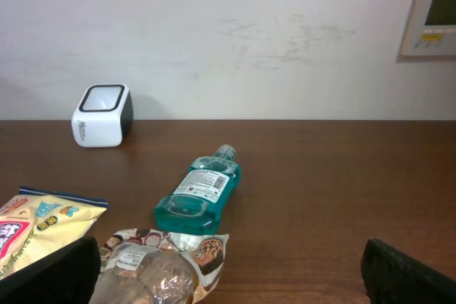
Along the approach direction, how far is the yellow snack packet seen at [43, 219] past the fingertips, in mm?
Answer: Around 166 mm forward.
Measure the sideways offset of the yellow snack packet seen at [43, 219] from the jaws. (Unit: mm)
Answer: For the yellow snack packet seen at [43, 219]: 205 mm left.
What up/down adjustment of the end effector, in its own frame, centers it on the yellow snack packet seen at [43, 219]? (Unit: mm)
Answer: The up/down offset of the yellow snack packet seen at [43, 219] from the tool axis, in gripper coordinates, is 121 mm down.
